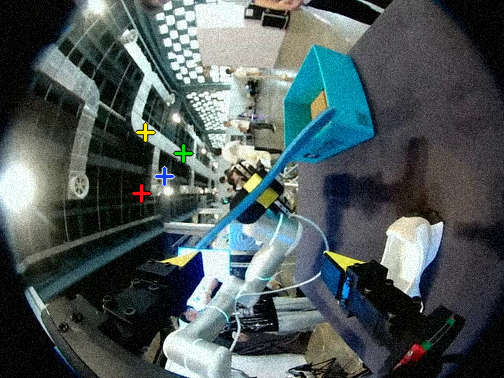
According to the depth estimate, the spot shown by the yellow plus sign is 4.2 meters from the camera.
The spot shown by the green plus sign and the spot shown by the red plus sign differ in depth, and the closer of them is the spot shown by the red plus sign.
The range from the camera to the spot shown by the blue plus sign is 6.1 meters.
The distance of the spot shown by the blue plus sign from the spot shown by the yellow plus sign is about 2.3 meters.
